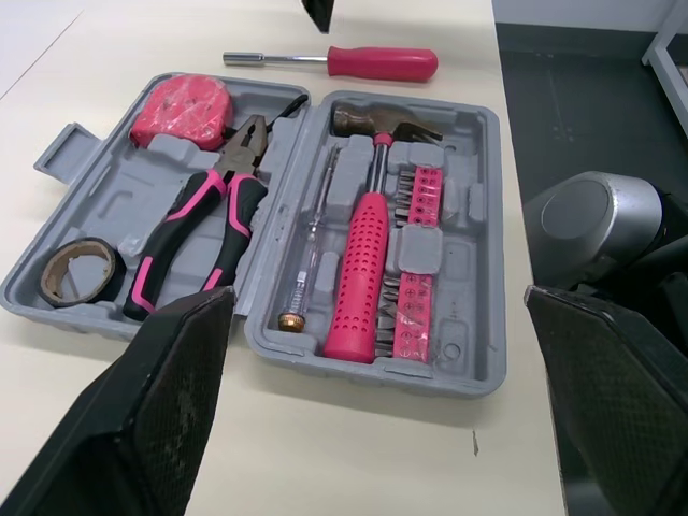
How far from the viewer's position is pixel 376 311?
0.688 feet

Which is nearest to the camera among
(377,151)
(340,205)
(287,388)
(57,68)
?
(287,388)

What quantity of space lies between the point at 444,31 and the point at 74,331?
37.3 centimetres

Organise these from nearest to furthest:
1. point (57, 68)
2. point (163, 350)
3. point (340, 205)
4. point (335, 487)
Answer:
point (163, 350)
point (335, 487)
point (340, 205)
point (57, 68)

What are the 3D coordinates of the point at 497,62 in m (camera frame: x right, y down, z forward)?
(0.126, -0.165, 0.355)

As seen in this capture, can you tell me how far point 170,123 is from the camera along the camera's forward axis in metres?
0.274

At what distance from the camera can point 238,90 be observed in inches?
11.77

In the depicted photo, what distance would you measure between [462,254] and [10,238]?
26.9cm

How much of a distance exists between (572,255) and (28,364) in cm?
36.6

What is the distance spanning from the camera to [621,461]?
0.067 m

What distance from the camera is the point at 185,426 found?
70mm

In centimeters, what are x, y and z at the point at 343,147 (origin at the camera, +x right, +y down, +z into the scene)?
(-0.3, -7.2, 27.4)

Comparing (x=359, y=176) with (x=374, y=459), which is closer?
(x=374, y=459)

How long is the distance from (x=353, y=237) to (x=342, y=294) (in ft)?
0.112

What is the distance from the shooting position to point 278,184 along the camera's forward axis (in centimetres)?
24.5

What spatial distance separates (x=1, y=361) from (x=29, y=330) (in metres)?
0.018

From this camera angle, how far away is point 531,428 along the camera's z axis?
0.190m

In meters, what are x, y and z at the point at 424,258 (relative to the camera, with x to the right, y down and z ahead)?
(0.039, 0.000, 0.217)

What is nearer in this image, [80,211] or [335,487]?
[335,487]

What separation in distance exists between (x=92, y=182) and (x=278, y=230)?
12.2 centimetres

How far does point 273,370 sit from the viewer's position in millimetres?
207

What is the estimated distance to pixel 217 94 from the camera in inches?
11.23

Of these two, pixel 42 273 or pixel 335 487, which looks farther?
pixel 42 273
